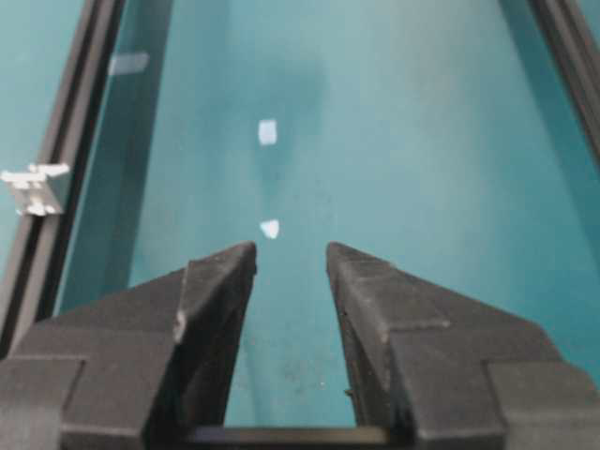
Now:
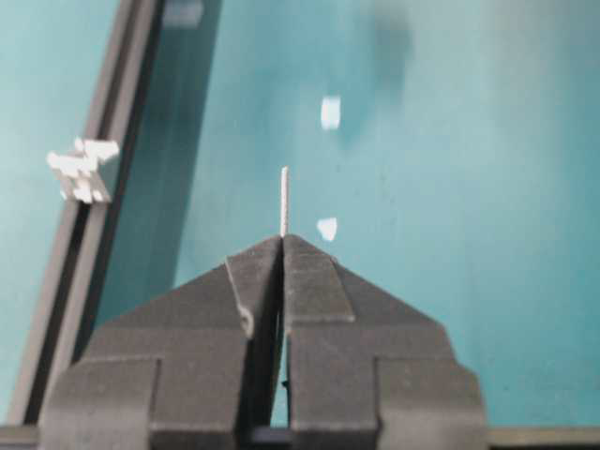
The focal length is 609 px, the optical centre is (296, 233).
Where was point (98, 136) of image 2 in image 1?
[51, 161]
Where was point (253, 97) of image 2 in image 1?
[196, 124]
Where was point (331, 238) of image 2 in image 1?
[274, 236]
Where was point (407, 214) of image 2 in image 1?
[342, 210]
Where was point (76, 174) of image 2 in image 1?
[28, 184]
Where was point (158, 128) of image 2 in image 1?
[111, 157]
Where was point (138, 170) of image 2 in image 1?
[92, 194]
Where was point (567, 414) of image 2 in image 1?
hidden
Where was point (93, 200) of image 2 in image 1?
[46, 213]
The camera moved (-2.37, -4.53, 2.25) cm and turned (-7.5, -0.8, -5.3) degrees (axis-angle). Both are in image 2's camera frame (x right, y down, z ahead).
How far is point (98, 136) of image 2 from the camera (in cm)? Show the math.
Same point in image 1: (51, 161)
Lens distortion: small
Corrected for the turn = (51, 161) rotated by (7.5, 0.8, 5.3) degrees = (66, 56)
Disparity in y = 56 − 136 = -80 px
Pixels from centre = 56 − 233 = -177 px
Depth = (focal length × move down − pixels from centre × move ahead) / disparity = (609 × (-4.53) − (-177) × 2.25) / (-80) = (-2758.77 − (-398.25)) / (-80) = -2360.52 / (-80) = 29.5 cm
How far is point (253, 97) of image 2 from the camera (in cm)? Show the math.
Same point in image 1: (196, 124)
Lens distortion: small
Corrected for the turn = (196, 124) rotated by (7.5, 0.8, 5.3) degrees = (216, 31)
Disparity in y = 31 − 97 = -66 px
Pixels from centre = 31 − 233 = -202 px
Depth = (focal length × move down − pixels from centre × move ahead) / disparity = (609 × (-4.53) − (-202) × 2.25) / (-66) = (-2758.77 − (-454.5)) / (-66) = -2304.27 / (-66) = 34.9 cm
